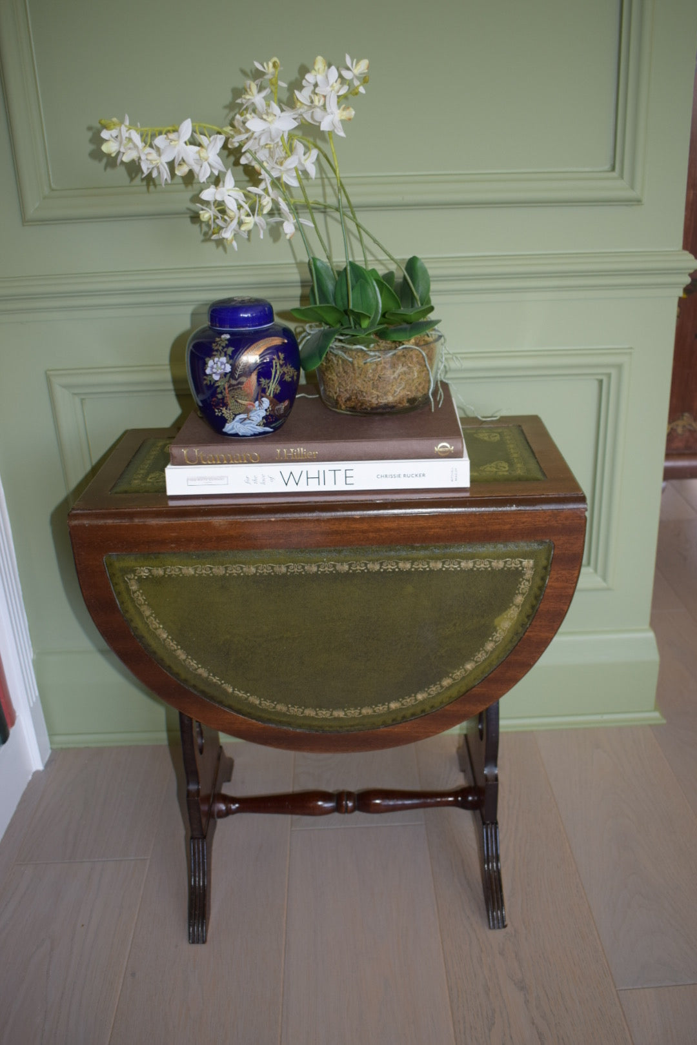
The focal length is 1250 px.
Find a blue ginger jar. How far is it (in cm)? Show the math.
Position in the image: (244, 368)
Endpoints: (236, 298), (249, 435)
Size in pixels = sqrt((249 - 236)^2 + (435 - 298)^2) = 138 px
Physical size ≈ 14.2 cm
Distance from the camera = focal length * physical size / size in pixels = 1250 * 14.2 / 138 = 128.6 cm
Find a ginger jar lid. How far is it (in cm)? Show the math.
Position in the image: (241, 313)
Endpoints: (208, 315), (273, 313)
Size in pixels = sqrt((273 - 208)^2 + (315 - 313)^2) = 65 px
Physical size ≈ 6.7 cm
Distance from the camera = focal length * physical size / size in pixels = 1250 * 6.7 / 65 = 128.8 cm
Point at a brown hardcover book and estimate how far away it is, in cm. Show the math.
Position in the image: (328, 436)
Endpoints: (170, 448), (460, 429)
Size in pixels = sqrt((460 - 170)^2 + (448 - 429)^2) = 291 px
Physical size ≈ 30.0 cm
Distance from the camera = focal length * physical size / size in pixels = 1250 * 30.0 / 291 = 128.9 cm
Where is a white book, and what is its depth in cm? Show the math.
Position in the image: (315, 478)
Endpoints: (165, 480), (468, 473)
Size in pixels = sqrt((468 - 165)^2 + (480 - 473)^2) = 303 px
Physical size ≈ 31.2 cm
Distance from the camera = focal length * physical size / size in pixels = 1250 * 31.2 / 303 = 128.7 cm
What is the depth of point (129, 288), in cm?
149.7
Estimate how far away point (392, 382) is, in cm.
133.3
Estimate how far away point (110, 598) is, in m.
1.31
